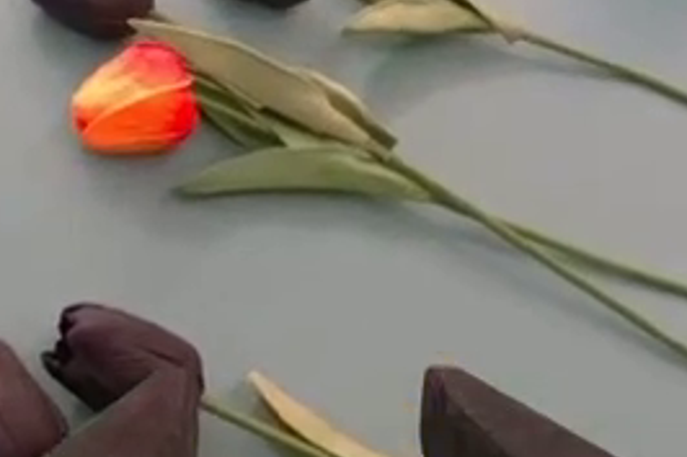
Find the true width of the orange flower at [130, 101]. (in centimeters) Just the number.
4.1
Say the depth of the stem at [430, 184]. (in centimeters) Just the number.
33.1
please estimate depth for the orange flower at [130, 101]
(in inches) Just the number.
11.2
